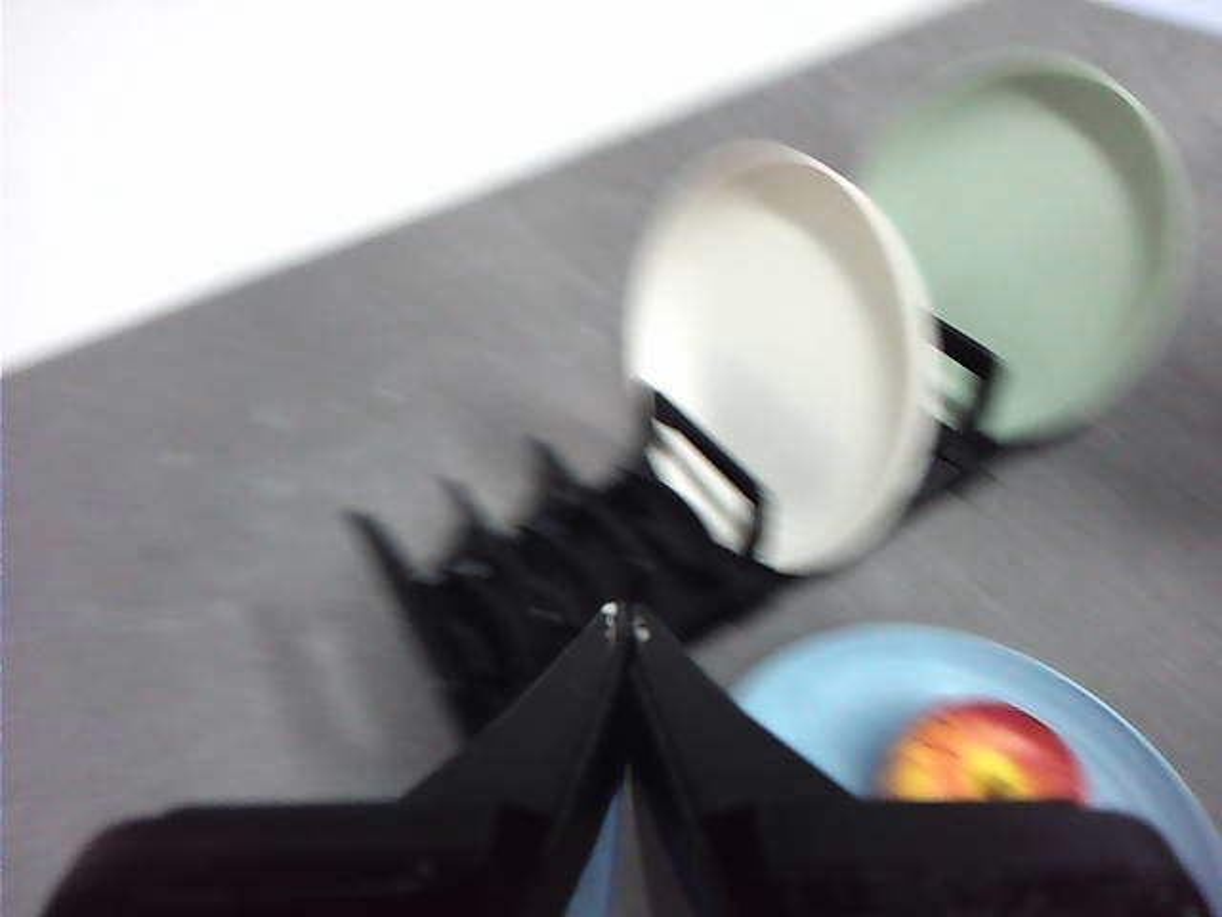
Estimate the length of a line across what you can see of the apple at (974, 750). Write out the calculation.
Real span: about 6.9 cm
Edges: (891, 750), (1070, 752)
Apparent span = sqrt((1070 - 891)^2 + (752 - 750)^2) = 179 px
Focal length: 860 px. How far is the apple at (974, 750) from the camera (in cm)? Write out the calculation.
Depth = focal length * real span / apparent span = 860 * 6.9 / 179 = 33.2 cm
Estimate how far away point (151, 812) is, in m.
0.41
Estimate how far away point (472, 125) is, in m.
0.78
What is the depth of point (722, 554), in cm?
45.2
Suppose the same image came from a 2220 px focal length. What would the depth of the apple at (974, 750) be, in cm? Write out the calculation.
Depth = focal length * real span / apparent span = 2220 * 6.9 / 179 = 85.6 cm
